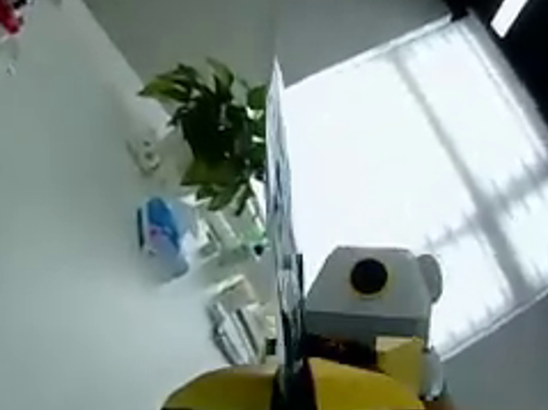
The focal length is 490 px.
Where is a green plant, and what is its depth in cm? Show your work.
Location: (216, 113)
Opposite edges: (191, 67), (251, 193)
Apparent span = √((251 − 191)² + (193 − 67)²) = 140 px
Actual span ≈ 34.6 cm
Distance = focal length × actual span ÷ apparent span = 490 × 34.6 ÷ 140 = 121.1 cm
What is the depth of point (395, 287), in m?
0.276
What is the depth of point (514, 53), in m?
2.768
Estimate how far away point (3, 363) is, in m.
0.294
